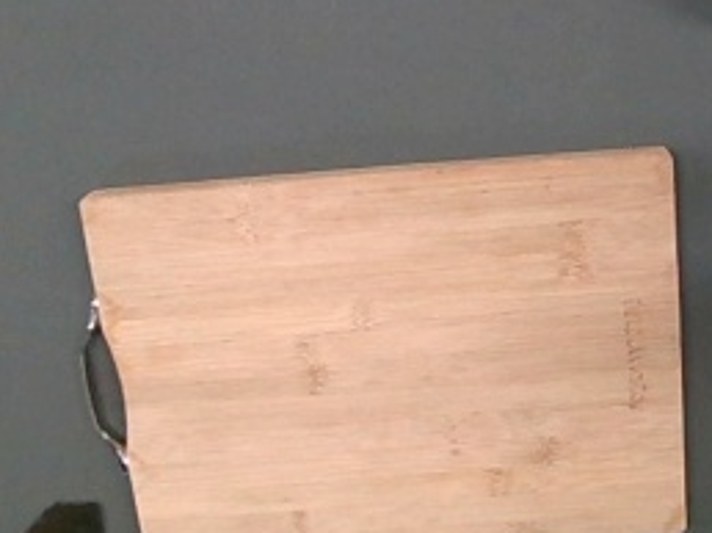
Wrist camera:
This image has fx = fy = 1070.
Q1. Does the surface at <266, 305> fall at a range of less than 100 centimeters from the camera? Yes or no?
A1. yes

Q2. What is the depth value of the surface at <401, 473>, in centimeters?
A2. Somewhere near 64.9 centimeters.

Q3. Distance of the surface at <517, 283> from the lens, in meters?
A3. The surface at <517, 283> sits about 0.599 meters away.

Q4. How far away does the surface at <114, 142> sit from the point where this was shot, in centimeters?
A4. 61.3 centimeters from the camera.

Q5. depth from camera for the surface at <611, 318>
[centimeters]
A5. I'd say 60.0 centimeters.

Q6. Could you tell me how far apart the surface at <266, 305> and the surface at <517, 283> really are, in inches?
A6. About 5.6 inches apart.

